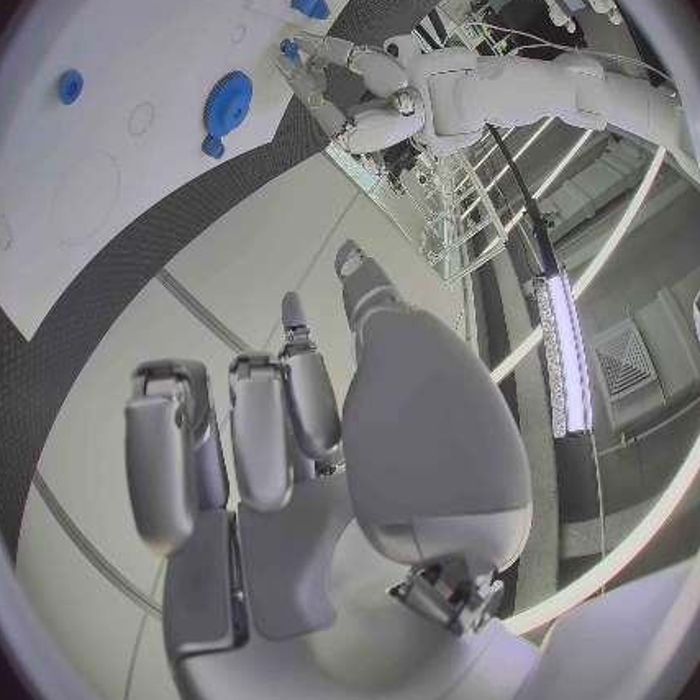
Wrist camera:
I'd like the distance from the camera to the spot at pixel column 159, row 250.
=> 0.222 m from the camera.
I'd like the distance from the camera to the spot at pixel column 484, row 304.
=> 2.281 m from the camera.
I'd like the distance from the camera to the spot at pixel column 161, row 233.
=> 0.206 m from the camera.
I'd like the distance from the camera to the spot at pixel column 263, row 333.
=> 1.015 m from the camera.
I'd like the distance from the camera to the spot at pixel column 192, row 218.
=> 0.258 m from the camera.
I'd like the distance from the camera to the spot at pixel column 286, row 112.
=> 0.271 m from the camera.
